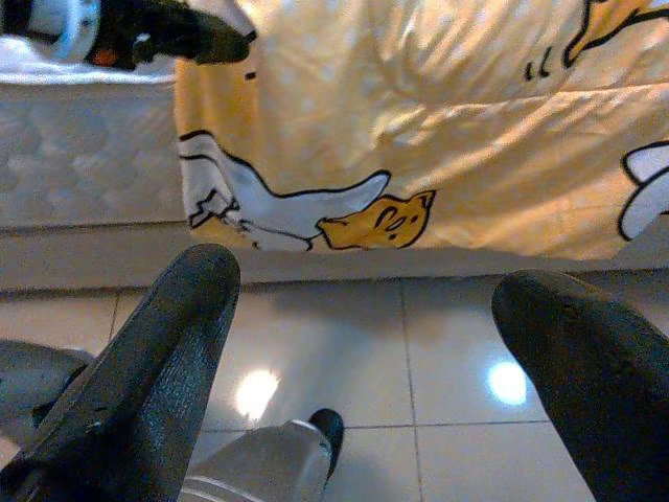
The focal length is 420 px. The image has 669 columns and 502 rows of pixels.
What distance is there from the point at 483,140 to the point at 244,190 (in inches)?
9.29

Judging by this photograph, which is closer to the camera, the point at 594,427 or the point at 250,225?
the point at 594,427

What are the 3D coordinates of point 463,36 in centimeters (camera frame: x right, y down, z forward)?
(10.1, -16.5, 32.5)

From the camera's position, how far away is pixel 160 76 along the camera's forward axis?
35.9cm

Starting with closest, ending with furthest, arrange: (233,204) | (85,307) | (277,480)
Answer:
(277,480), (233,204), (85,307)

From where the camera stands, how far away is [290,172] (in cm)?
37.8

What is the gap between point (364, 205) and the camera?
444mm

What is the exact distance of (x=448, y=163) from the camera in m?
0.43

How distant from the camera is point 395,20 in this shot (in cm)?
31.2

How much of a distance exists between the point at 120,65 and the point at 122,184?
281 millimetres

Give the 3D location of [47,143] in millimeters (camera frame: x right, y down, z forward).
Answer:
(-287, -105, 421)

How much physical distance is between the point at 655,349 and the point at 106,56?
261mm

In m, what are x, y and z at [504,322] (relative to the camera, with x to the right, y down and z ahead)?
(0.041, 0.018, 0.101)

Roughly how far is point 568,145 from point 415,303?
0.44 meters

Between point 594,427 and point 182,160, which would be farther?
point 182,160

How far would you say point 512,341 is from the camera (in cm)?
9.9

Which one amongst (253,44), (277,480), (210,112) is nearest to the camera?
(277,480)

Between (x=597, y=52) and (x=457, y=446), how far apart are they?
0.59 m

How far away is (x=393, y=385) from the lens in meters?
0.72

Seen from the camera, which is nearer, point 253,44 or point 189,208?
point 253,44

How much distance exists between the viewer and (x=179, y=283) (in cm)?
7.9

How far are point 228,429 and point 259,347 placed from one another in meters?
0.14

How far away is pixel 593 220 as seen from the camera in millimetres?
455
